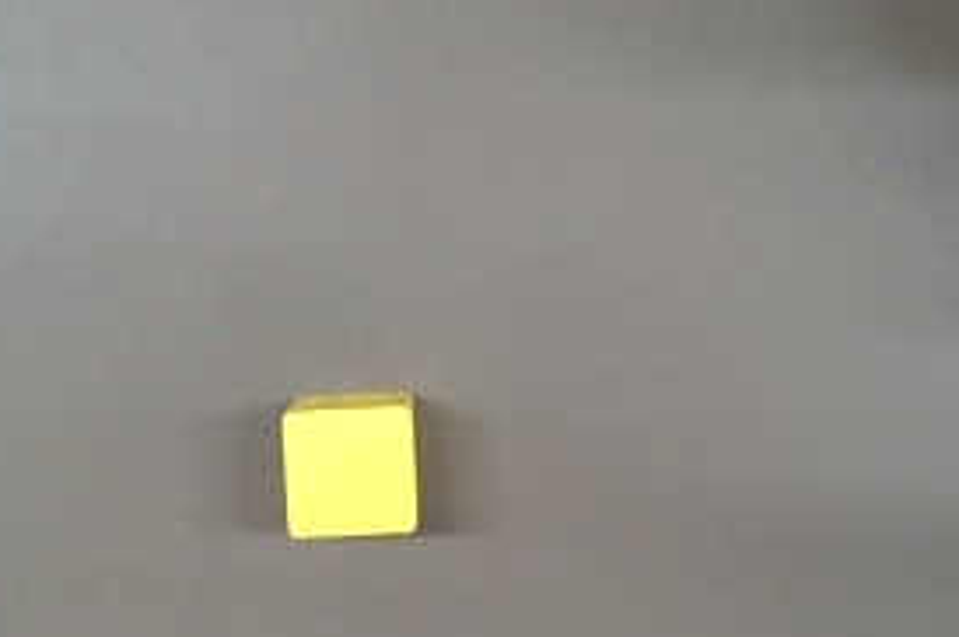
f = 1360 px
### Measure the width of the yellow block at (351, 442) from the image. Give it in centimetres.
Around 5.0 cm, I'd say.

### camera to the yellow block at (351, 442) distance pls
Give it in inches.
Estimated at 20.4 in.

